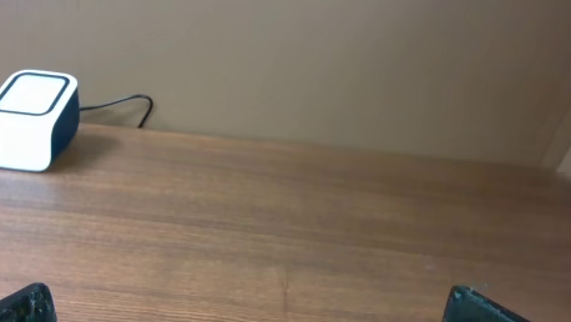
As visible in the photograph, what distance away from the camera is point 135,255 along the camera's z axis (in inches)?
14.31

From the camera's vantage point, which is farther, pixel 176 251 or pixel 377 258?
pixel 377 258

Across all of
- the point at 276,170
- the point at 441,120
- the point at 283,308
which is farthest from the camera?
the point at 441,120

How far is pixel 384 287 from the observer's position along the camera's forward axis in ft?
1.259

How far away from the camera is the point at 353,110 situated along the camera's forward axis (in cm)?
63.6

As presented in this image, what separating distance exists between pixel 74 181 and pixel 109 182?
0.130 ft

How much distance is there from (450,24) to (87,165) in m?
0.531

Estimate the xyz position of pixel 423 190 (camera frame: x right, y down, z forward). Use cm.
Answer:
(18.8, 4.0, 57.5)

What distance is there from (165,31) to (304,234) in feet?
1.129

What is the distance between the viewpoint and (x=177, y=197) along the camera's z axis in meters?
0.460

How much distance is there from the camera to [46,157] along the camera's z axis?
44.9 cm

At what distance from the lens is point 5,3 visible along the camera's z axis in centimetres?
51.9

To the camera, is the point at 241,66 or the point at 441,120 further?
the point at 441,120

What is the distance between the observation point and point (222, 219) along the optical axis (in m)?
0.437

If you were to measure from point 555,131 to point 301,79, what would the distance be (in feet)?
1.376

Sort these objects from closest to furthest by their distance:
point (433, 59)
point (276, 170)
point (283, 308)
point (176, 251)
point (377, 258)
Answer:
point (283, 308) < point (176, 251) < point (377, 258) < point (276, 170) < point (433, 59)

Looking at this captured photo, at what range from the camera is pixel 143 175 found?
19.28 inches

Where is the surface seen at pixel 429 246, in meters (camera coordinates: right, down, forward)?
(0.156, 0.093, 0.457)

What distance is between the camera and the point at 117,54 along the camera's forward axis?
565 mm

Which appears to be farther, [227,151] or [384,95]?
[384,95]

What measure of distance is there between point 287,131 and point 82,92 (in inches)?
12.55

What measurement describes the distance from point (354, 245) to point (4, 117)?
41.9 cm

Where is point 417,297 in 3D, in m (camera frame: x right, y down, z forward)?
(0.118, 0.124, 0.380)
